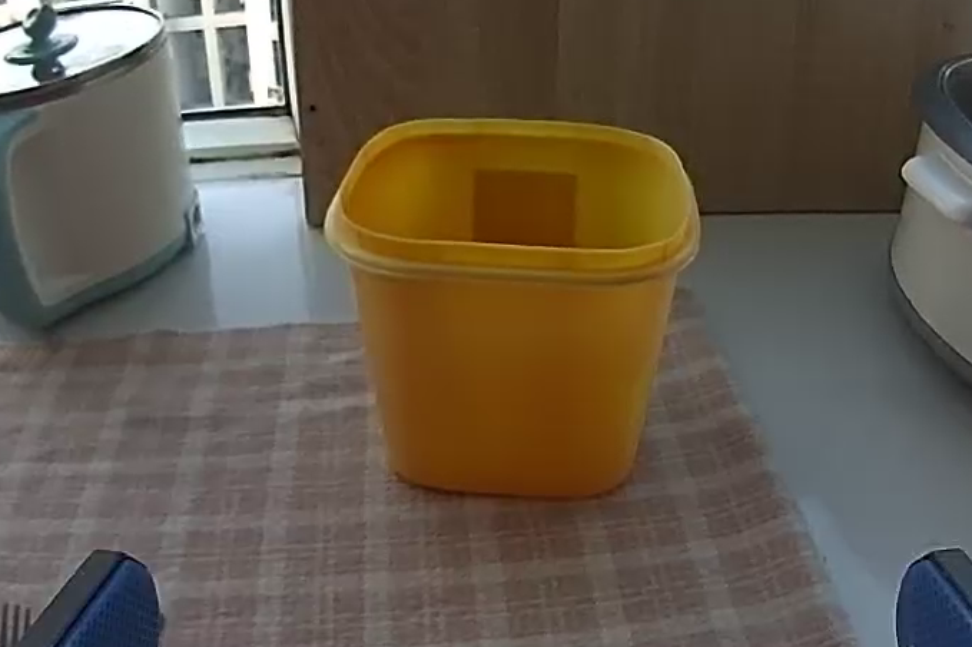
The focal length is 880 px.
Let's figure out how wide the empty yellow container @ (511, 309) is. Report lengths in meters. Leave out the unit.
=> 0.122
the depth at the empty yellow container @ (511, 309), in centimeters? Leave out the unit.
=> 32.9
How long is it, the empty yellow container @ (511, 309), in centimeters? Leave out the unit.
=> 17.6
